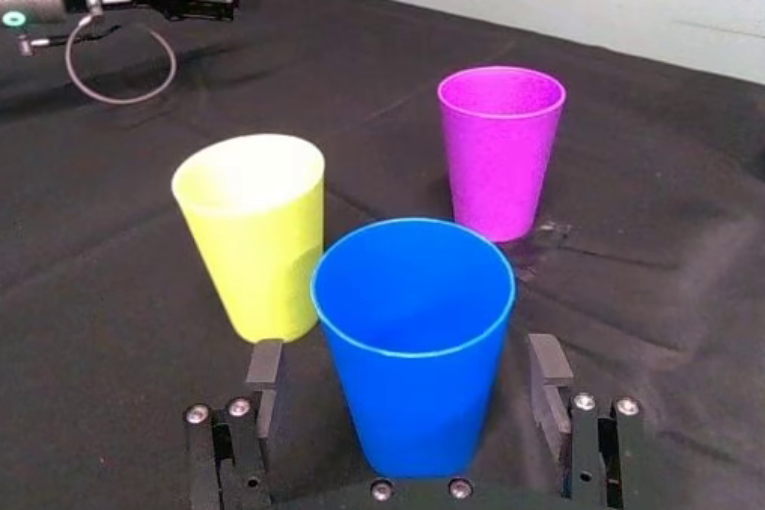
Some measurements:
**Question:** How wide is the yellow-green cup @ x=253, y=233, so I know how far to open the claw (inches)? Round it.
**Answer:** About 2 inches, judging by the image.

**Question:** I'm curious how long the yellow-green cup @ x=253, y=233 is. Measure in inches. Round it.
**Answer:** About 4 inches.

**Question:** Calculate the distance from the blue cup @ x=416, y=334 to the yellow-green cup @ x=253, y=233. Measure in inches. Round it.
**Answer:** Somewhere around 3 inches.

